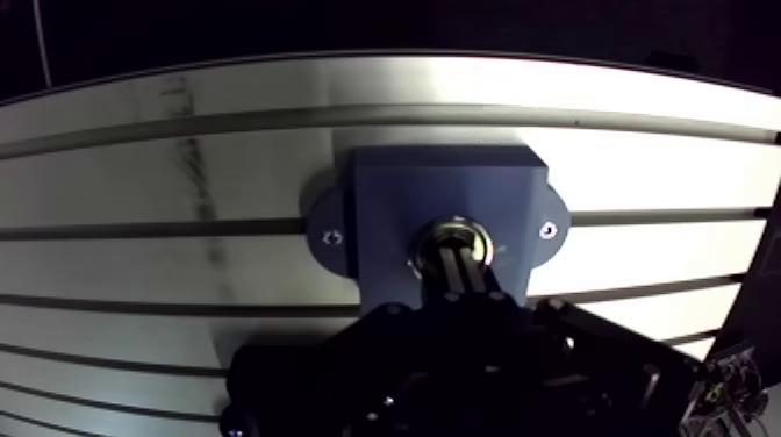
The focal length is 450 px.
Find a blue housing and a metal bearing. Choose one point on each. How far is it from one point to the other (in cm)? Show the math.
Blue housing: at (395, 198), depth ~ 16.6 cm
Metal bearing: at (442, 233), depth ~ 17.0 cm
Offset across the image ~ 2.2 cm
Depth offset = 17.0 - 16.6 = 0.4 cm
Total distance = sqrt(offset across the image**2 + depth offset**2) = sqrt(2.2**2 + 0.4**2) = 2.2 cm
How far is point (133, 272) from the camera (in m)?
0.211
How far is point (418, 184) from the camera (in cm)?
16.4
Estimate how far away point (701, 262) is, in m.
0.217
